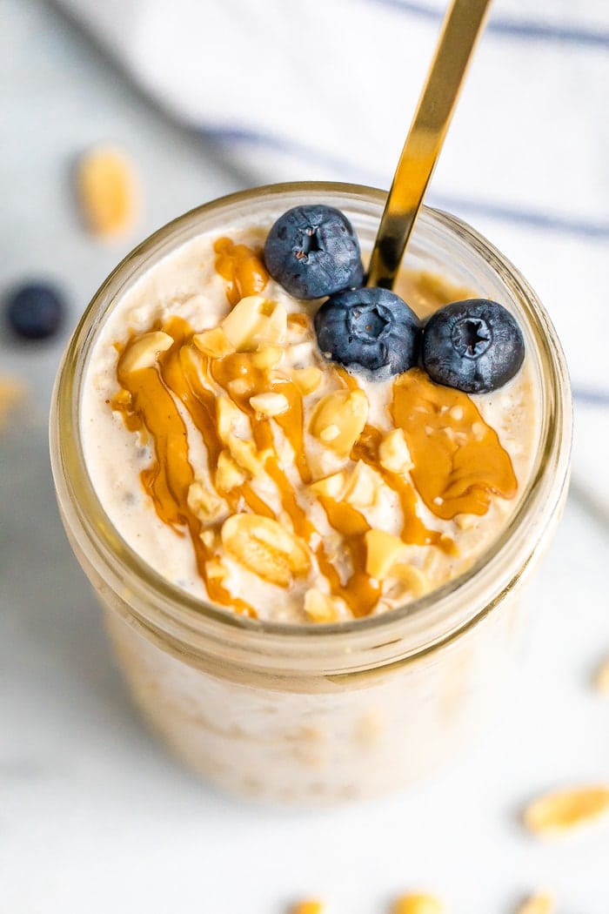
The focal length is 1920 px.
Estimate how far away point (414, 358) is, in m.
0.308
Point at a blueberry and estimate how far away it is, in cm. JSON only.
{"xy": [368, 332], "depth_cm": 30.2}
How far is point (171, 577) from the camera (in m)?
0.295
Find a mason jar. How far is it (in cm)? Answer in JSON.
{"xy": [337, 668], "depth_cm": 29.5}
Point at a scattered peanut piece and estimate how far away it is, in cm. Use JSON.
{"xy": [107, 191], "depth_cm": 40.6}
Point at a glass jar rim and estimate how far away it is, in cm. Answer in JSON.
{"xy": [354, 632], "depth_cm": 28.6}
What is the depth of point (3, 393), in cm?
39.0
